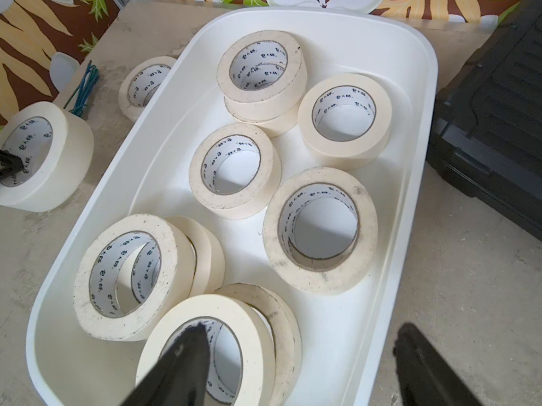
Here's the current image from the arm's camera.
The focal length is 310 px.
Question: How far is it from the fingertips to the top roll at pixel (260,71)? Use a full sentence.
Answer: From the end effector fingertips to the top roll at pixel (260,71) it is 16.3in.

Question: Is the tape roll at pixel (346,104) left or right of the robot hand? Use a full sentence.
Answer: To bring the tool in line with the tape roll at pixel (346,104), nudge it right.

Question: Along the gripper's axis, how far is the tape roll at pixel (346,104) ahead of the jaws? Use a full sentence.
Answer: Ignoring sideways offset, the tape roll at pixel (346,104) is ahead of the fingertips along the tool axis by 14.4in.

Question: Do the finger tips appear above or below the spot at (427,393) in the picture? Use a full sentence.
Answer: In the picture, the finger tips are above the spot at (427,393).

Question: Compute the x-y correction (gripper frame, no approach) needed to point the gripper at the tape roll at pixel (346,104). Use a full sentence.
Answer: The in-plane displacement from the gripper axis to the tape roll at pixel (346,104) amounts to 2.6in right and 1.4in down.

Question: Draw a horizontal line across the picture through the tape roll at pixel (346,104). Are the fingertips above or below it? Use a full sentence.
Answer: The fingertips appear below the tape roll at pixel (346,104) in the picture.

